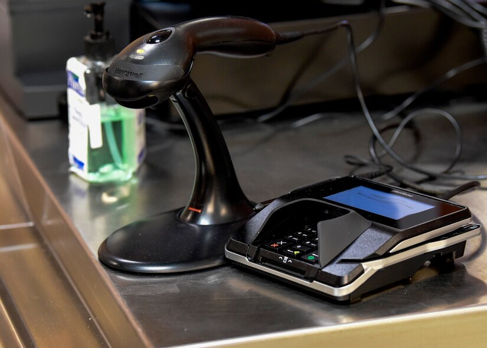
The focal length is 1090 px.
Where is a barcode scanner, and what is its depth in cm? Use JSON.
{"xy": [213, 162], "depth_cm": 105.2}
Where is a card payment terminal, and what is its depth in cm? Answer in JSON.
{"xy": [350, 236], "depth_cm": 94.7}
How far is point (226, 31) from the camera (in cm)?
102.4
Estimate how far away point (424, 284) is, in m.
0.971
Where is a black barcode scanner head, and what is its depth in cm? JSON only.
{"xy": [177, 57], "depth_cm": 97.5}
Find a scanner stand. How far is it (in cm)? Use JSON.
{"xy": [200, 212], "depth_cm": 105.6}
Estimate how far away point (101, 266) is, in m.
1.003
